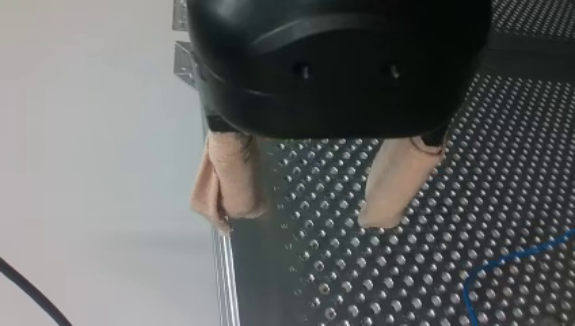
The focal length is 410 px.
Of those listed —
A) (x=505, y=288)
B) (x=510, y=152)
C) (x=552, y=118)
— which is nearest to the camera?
(x=505, y=288)

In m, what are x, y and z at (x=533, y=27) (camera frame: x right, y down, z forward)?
(0.430, -0.263, 0.735)

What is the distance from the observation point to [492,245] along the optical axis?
41.5cm

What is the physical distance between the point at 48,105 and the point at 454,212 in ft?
1.34

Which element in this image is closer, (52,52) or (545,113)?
(52,52)

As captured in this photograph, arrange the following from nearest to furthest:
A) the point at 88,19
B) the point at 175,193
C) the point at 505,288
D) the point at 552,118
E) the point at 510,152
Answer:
the point at 175,193
the point at 505,288
the point at 88,19
the point at 510,152
the point at 552,118

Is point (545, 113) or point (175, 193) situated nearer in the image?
point (175, 193)

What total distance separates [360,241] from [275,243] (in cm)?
7.9

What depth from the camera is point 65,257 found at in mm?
302

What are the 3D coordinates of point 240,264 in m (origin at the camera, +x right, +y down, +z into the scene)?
(-0.041, 0.071, 0.331)

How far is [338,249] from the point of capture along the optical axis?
363 millimetres

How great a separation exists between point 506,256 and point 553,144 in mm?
223

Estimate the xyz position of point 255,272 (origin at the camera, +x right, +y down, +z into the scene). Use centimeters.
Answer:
(-2.9, 7.7, 33.0)

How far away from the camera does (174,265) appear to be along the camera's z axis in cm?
32.0

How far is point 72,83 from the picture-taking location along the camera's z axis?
40.3cm

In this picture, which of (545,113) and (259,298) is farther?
(545,113)

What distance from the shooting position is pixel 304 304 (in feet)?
1.07

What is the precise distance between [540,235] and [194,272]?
360mm

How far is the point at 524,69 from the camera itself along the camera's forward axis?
2.095 ft

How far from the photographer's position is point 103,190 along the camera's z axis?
0.34 m

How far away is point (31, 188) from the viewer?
0.33m

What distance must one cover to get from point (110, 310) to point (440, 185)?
0.34 metres

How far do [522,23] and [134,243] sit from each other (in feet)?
2.45
